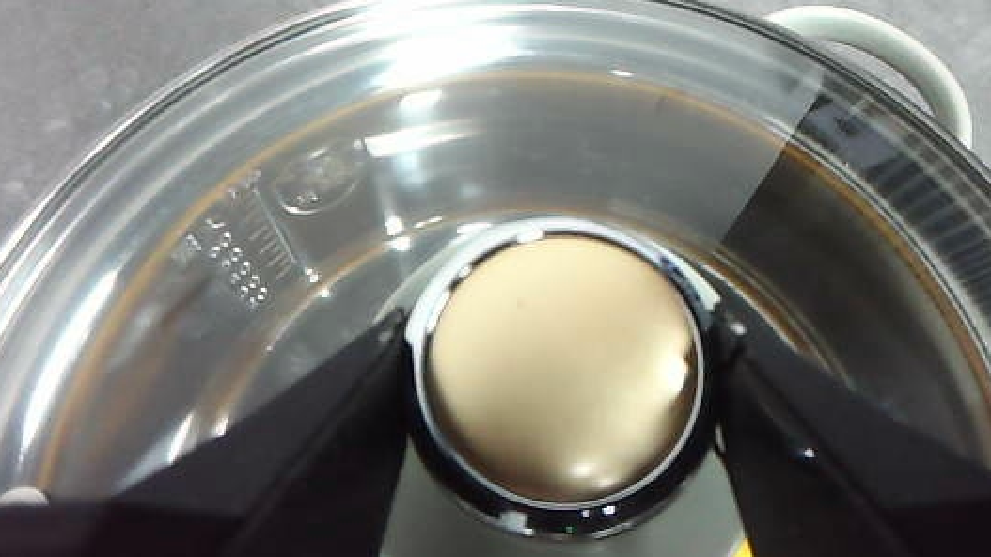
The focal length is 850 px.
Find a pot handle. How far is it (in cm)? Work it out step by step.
Location: (886, 47)
Endpoints: (805, 6), (969, 109)
Apparent size = √((969 − 805)² + (109 − 6)²) = 194 px
Physical size ≈ 5.3 cm
Depth = focal length × physical size ÷ apparent size = 850 × 5.3 ÷ 194 = 23.2 cm
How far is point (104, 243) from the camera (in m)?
0.191
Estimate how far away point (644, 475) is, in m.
0.109
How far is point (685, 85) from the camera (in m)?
0.226
